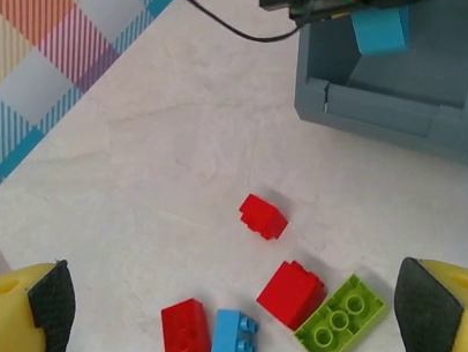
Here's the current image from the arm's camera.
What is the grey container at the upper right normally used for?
It is normally used for holding or storing items.
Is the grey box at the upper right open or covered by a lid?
Open, without a lid
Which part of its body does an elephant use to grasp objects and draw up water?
Its trunk
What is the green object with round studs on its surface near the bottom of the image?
It is a plastic toy building brick.
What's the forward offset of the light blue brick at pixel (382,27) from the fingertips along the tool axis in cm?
around 22.2 centimetres
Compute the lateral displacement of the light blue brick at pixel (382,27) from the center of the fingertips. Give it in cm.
right by 9.9 centimetres
